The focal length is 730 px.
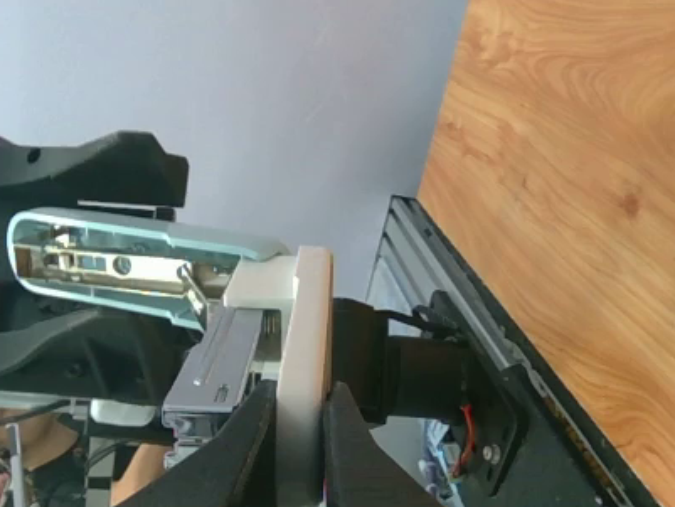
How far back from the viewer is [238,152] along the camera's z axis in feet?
2.572

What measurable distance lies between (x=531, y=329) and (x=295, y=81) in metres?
0.397

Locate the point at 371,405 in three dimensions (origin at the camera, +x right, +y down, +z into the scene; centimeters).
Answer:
(2.4, 10.8, 50.9)

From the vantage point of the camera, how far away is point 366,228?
0.841 m

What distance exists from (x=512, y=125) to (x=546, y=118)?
0.051 meters

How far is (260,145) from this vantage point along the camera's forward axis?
785 millimetres

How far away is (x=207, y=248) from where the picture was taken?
0.708 feet

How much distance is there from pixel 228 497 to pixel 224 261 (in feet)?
0.446

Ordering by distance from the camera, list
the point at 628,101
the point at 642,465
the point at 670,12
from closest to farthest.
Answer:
the point at 642,465
the point at 670,12
the point at 628,101

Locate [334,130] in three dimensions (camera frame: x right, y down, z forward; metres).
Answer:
(-0.004, -0.131, 0.790)

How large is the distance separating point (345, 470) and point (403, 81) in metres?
0.720

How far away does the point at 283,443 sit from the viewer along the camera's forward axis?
0.381 ft

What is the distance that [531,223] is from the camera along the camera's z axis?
51.0 centimetres

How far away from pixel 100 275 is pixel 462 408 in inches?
14.66

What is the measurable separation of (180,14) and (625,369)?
0.542m

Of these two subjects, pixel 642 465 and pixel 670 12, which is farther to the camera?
pixel 670 12

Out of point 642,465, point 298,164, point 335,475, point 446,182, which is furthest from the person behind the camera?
point 298,164

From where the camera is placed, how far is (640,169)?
399mm

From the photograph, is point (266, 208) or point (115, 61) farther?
point (266, 208)

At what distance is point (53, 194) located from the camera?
0.318 metres

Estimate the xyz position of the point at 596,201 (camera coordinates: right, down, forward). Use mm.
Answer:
(155, -31, 435)

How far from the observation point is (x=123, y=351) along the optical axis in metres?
0.285
